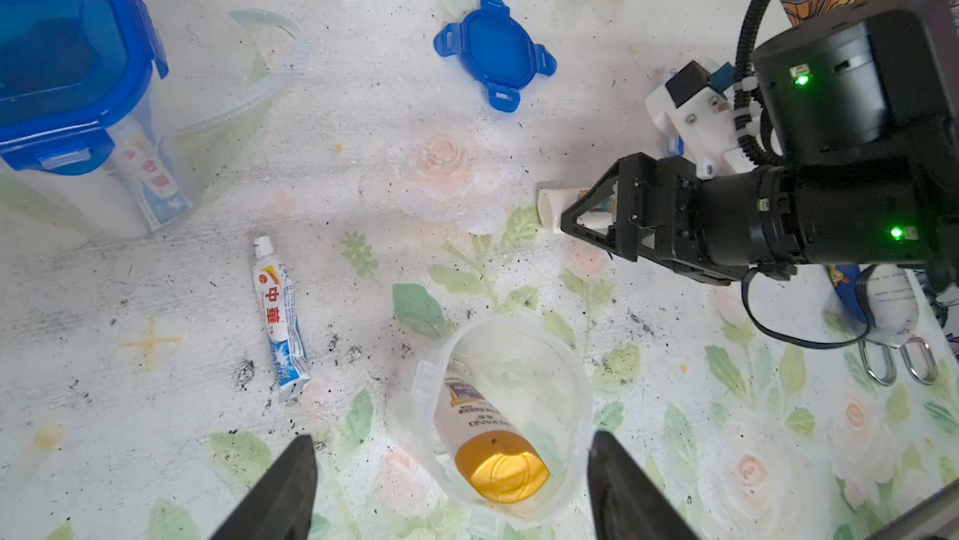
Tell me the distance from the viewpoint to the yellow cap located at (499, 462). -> 19.8 centimeters
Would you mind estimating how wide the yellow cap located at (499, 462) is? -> 3.1 centimeters
